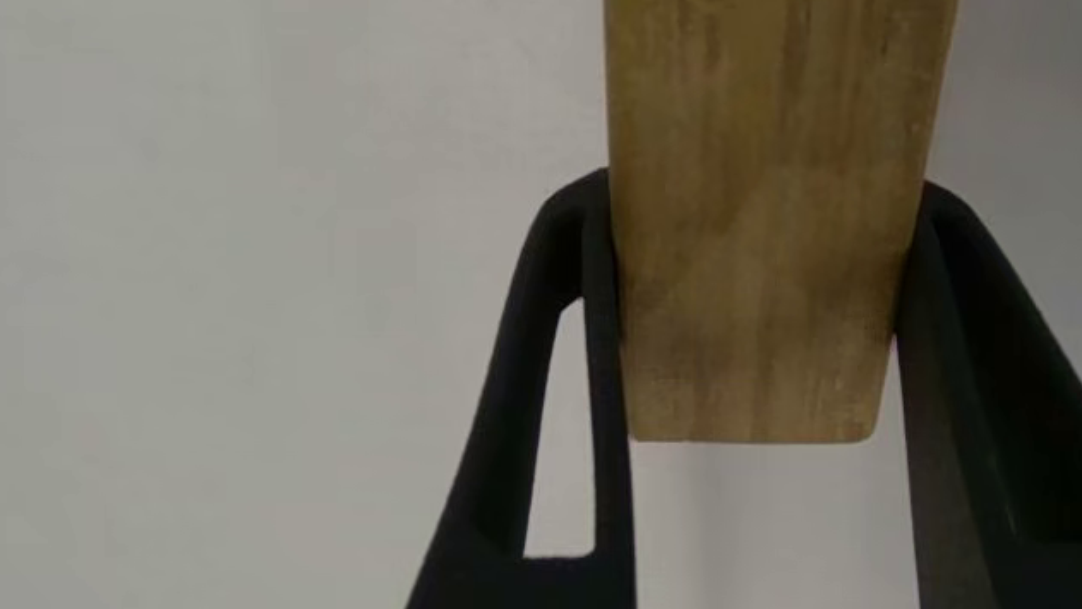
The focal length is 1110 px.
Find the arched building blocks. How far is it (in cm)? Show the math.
Position in the image: (777, 141)
Endpoints: (609, 136), (931, 136)
Apparent span = 931 − 609 = 322 px
Actual span ≈ 2.9 cm
Depth = focal length × actual span / apparent span = 1110 × 2.9 / 322 = 10.0 cm
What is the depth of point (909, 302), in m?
0.107
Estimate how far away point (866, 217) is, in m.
0.104
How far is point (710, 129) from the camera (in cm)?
9.9
